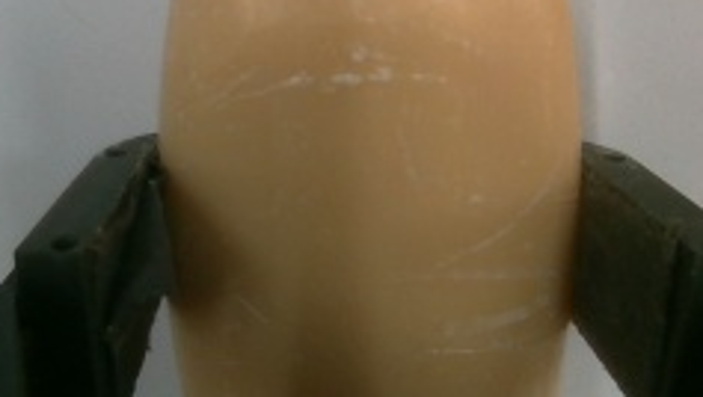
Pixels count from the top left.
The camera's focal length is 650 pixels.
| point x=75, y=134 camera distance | 10.4 cm |
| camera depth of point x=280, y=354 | 8.4 cm |
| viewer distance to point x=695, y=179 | 11.2 cm |
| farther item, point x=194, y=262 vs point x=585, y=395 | point x=585, y=395 |
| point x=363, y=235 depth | 7.9 cm |
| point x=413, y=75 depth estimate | 7.5 cm |
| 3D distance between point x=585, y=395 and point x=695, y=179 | 4.0 cm |
